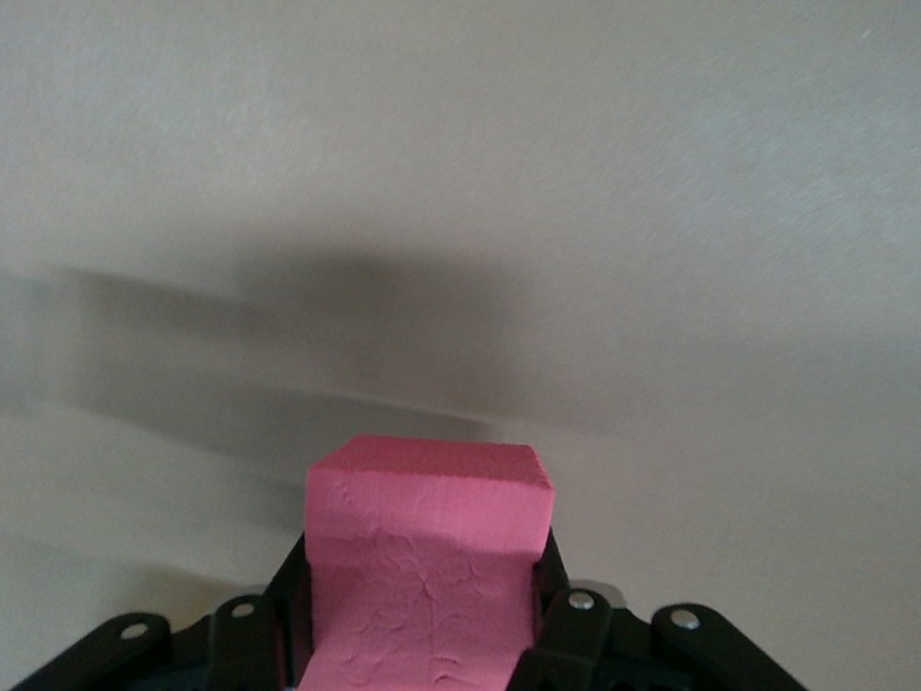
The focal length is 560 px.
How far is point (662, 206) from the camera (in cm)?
19.5
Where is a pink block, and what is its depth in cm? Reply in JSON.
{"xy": [426, 531], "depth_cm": 13.4}
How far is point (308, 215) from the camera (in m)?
0.210
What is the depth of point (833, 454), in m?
0.206
